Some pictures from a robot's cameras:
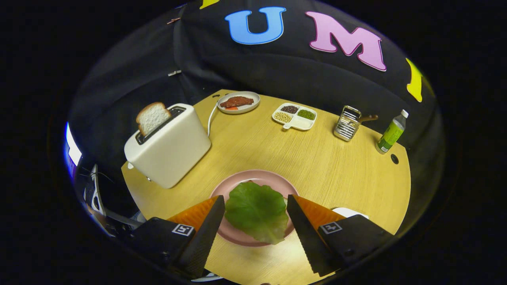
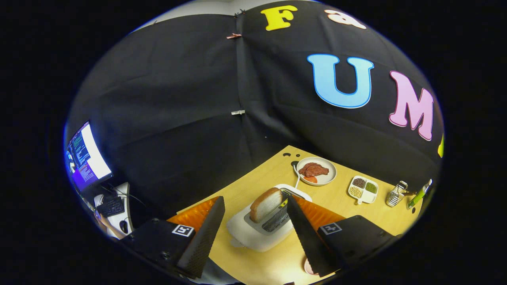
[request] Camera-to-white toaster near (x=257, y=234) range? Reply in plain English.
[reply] 0.211 m, roughly.
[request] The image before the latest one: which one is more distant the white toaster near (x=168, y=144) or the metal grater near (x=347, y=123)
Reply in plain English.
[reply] The metal grater is further.
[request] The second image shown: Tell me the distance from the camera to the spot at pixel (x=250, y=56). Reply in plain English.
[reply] 0.694 m, roughly.
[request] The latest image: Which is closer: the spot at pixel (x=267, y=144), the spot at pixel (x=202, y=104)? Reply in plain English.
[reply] The nearer one is the spot at pixel (x=202, y=104).
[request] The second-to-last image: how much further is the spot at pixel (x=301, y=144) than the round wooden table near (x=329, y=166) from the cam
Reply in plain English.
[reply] The spot at pixel (x=301, y=144) is farther by 0.065 m.
